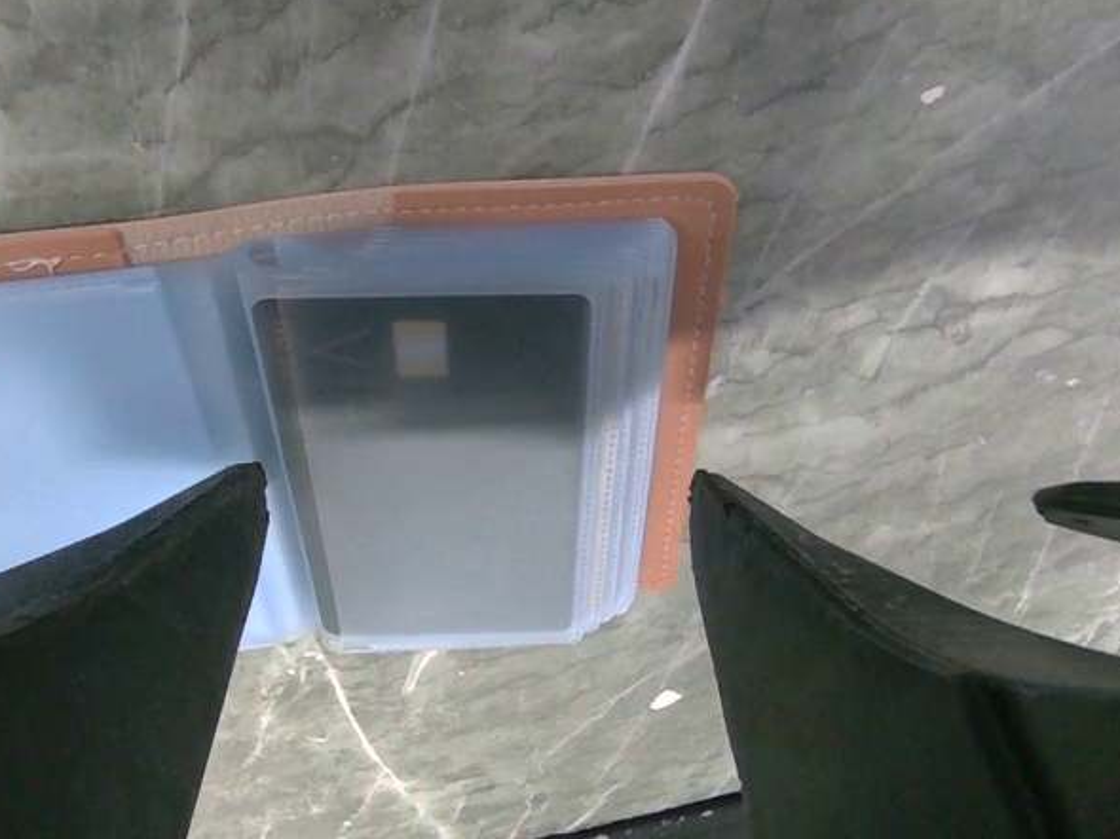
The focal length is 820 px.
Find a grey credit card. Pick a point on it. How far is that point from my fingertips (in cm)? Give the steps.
Where the fingertips would meet: at (474, 485), depth ≈ 14.9 cm
Grey credit card: at (429, 388), depth ≈ 13.8 cm
Ahead = object depth - fingertip depth = 13.8 - 14.9 = -1.1 cm
Right of the fingertips ≈ -0.7 cm
Down from the fingertips ≈ -1.8 cm
Distance = sqrt(ahead^2 + right^2 + down^2) = sqrt((-1.1)^2 + (-0.7)^2 + (-1.8)^2) = 2.2 cm
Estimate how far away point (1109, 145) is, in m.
0.159
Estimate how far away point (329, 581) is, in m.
0.168
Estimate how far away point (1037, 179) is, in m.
0.161
